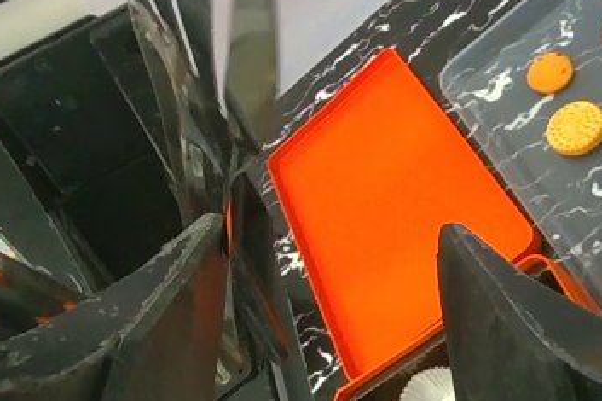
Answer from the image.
the move from the dotted cookie @ (580, 122) to the orange lid @ (379, 171) in camera left/right, up/down, forward/back?
Left: 155 millimeters; down: 45 millimeters; forward: 141 millimeters.
Is the 65 millimeters finger gap wide enough to fit the dotted cookie? (yes/no)
Yes.
